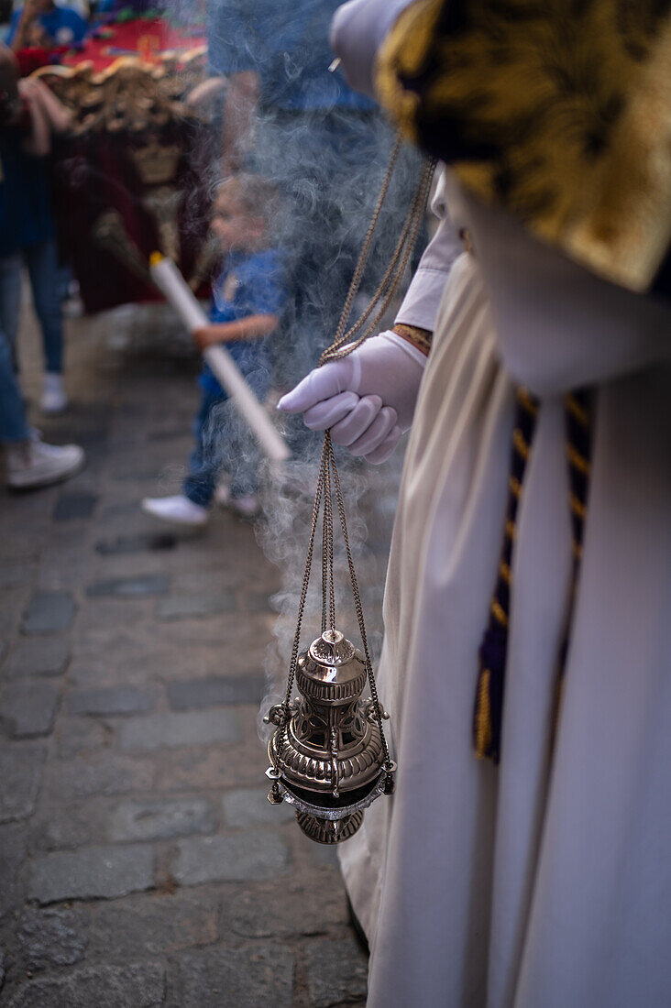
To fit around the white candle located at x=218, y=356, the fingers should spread 0.05 meters.
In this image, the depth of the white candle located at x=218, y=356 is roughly 2.79 meters.
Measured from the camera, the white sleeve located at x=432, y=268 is 1.58 meters away.
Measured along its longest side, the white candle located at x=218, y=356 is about 0.57 meters.
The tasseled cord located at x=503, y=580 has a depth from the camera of 1.35 meters.
